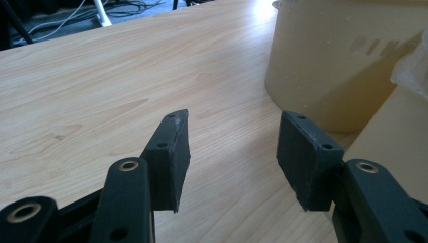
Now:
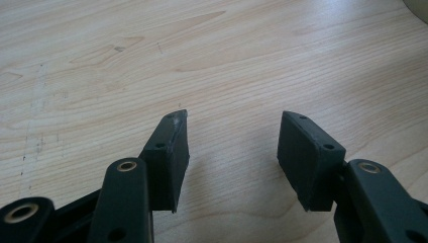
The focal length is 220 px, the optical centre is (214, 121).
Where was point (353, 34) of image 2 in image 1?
[236, 117]
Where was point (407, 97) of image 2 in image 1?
[264, 162]
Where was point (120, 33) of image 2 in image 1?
[59, 122]
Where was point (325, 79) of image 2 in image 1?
[217, 153]
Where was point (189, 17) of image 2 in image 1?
[119, 105]
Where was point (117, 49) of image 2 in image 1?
[57, 137]
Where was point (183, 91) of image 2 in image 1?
hidden
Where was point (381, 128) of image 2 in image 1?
[248, 186]
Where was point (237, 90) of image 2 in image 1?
hidden
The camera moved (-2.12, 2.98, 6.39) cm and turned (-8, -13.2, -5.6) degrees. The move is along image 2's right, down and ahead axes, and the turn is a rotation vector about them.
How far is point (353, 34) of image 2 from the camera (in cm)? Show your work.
In image 1: (236, 117)
Lens distortion: small
With the camera's turn undone = (236, 117) rotated by (8, 13.2, 5.6) degrees = (292, 90)
Parallax in x = 292 - 353 = -61 px
Pixels from centre = 292 - 214 = 78 px
Depth = (focal length · move right - pixels from centre · move ahead) / parallax = (220 · (-2.12) - 78 · 6.39) / (-61) = (-466.4 - 498.42) / (-61) = -964.82 / (-61) = 15.8 cm
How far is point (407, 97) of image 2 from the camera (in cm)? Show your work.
In image 1: (264, 162)
Lens distortion: small
With the camera's turn undone = (264, 162) rotated by (8, 13.2, 5.6) degrees = (317, 140)
Parallax in x = 317 - 407 = -90 px
Pixels from centre = 317 - 214 = 103 px
Depth = (focal length · move right - pixels from centre · move ahead) / parallax = (220 · (-2.12) - 103 · 6.39) / (-90) = (-466.4 - 658.17) / (-90) = -1124.57 / (-90) = 12.5 cm
